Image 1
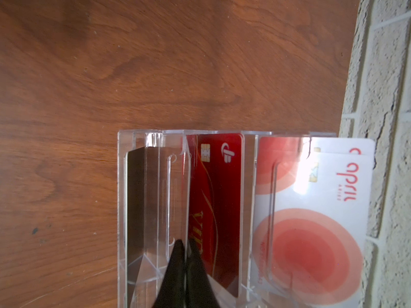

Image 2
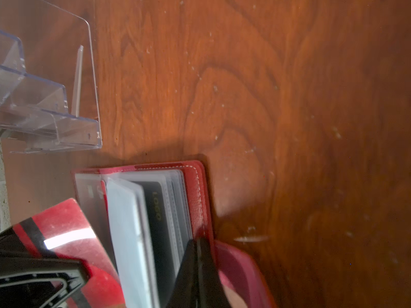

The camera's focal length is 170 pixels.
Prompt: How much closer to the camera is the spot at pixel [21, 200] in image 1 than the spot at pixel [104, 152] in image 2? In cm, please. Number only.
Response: 5.2

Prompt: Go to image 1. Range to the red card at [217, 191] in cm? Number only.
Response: 10.4

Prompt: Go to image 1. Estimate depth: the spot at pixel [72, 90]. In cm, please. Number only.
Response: 10.9

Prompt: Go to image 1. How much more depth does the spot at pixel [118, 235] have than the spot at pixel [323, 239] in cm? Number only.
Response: 3.1

